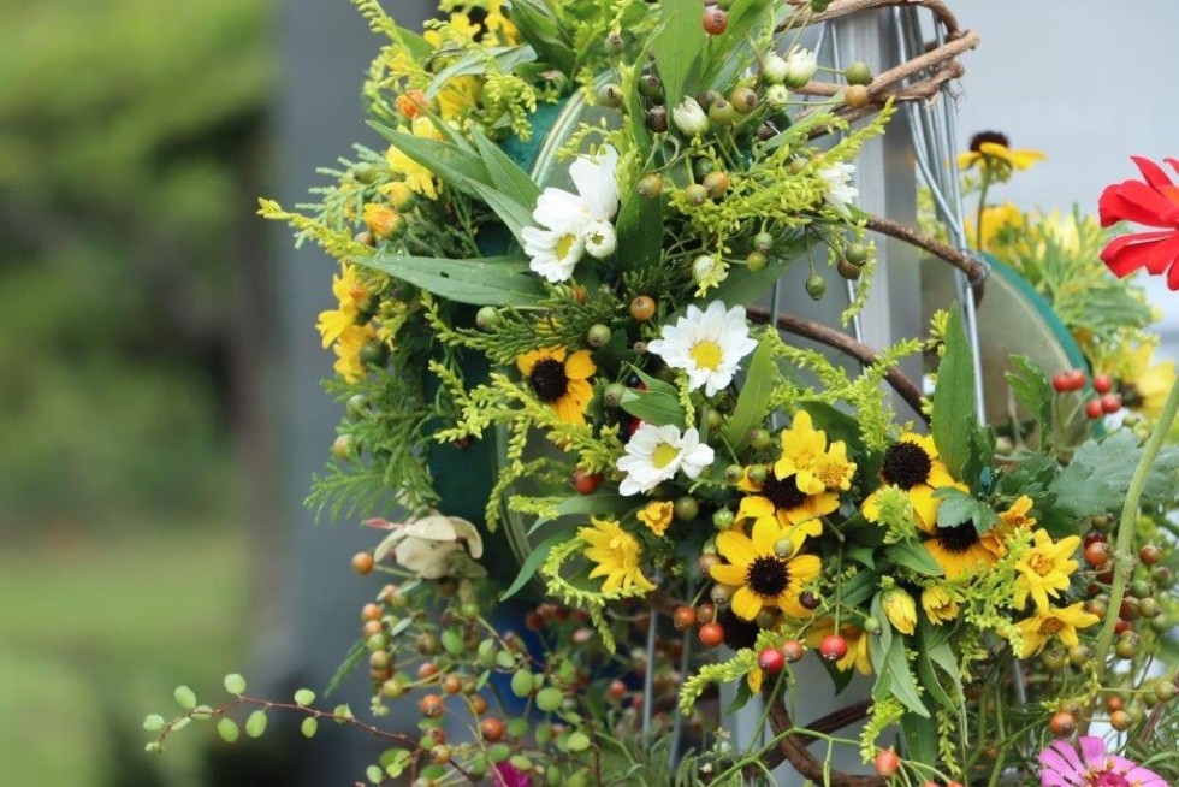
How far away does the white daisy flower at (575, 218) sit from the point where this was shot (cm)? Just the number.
76.8
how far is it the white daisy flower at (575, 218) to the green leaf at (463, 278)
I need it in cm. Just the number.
5.1
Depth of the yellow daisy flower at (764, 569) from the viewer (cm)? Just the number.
75.8
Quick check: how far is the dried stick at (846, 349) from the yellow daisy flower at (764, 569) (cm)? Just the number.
10.3
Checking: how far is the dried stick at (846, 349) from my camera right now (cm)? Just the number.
80.2
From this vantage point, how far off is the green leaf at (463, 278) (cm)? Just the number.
77.9
